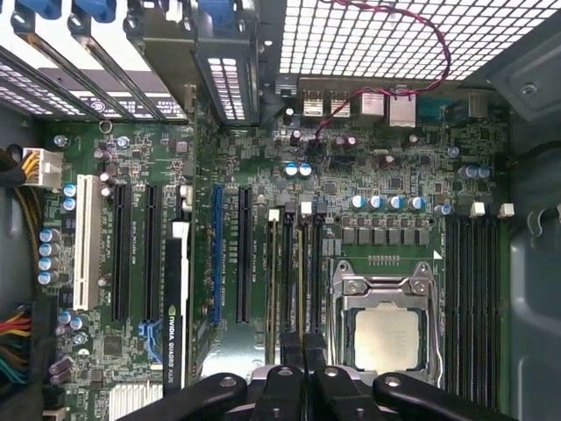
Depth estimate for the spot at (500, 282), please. Approx. 0.242 m
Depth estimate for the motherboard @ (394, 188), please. Approx. 0.241 m
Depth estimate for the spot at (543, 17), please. Approx. 0.145 m
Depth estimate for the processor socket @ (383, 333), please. Approx. 0.230 m
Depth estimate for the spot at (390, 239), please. Approx. 0.235 m
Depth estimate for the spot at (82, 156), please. Approx. 0.233 m
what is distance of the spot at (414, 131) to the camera Approx. 0.244 m
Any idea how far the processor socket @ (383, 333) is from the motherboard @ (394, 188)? Approx. 0.099 m
